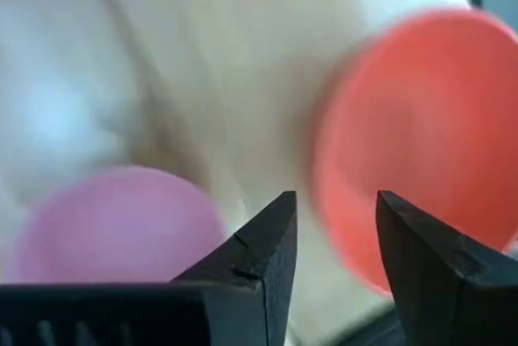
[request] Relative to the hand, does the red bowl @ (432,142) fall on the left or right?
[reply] right
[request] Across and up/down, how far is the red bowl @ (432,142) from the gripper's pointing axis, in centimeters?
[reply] 7.5 centimeters to the right, then 2.4 centimeters down
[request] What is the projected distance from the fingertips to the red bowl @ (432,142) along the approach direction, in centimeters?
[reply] about 13.6 centimeters
